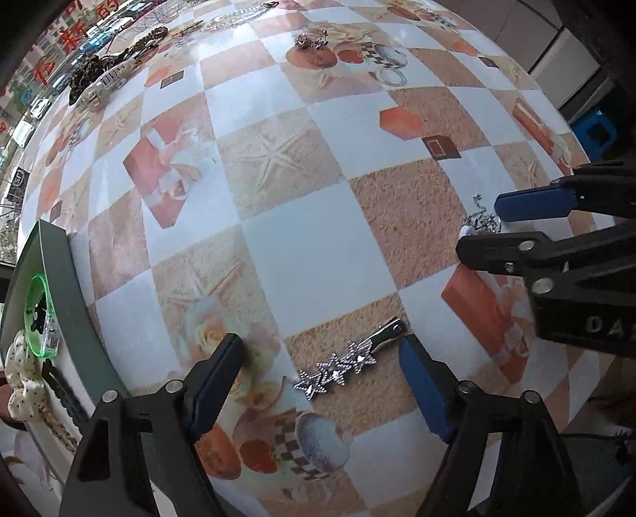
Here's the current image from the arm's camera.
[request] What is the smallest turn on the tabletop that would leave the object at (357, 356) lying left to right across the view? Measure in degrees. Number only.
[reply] 32
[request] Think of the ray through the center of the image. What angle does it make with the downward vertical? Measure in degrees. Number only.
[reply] 11
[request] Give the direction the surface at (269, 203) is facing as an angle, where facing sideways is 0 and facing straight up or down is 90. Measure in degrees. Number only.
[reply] 90
